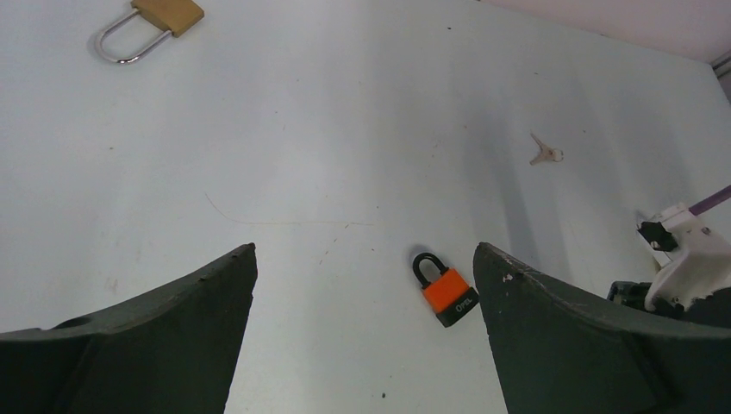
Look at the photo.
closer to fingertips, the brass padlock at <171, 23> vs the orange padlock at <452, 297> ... orange padlock
